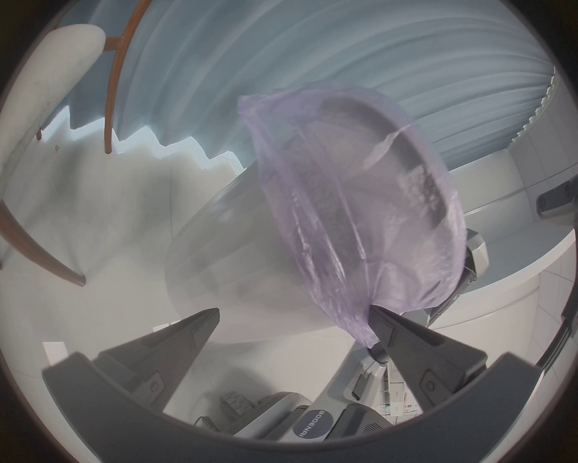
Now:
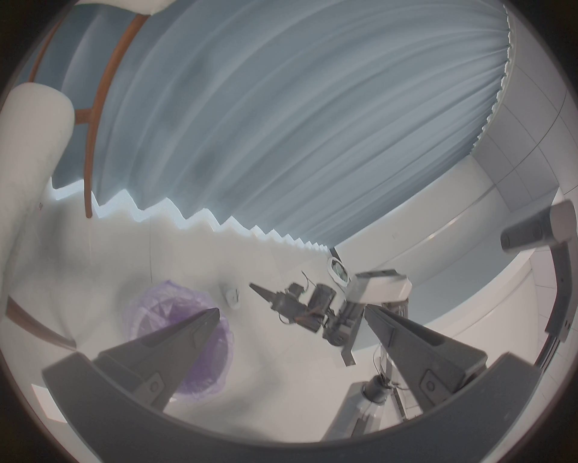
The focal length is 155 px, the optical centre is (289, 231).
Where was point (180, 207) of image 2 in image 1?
[204, 146]
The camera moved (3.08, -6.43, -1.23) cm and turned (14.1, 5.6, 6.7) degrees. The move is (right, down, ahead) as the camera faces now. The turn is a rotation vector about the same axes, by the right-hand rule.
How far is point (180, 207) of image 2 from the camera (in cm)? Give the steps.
Match in image 1: (204, 146)
Lens distortion: too large to triangulate
Depth by eye ≈ 60.9 cm
